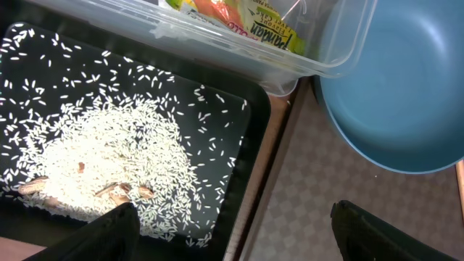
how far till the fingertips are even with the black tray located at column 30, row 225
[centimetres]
8.4cm
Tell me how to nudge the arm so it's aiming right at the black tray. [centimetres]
18.9cm left, 10.2cm down
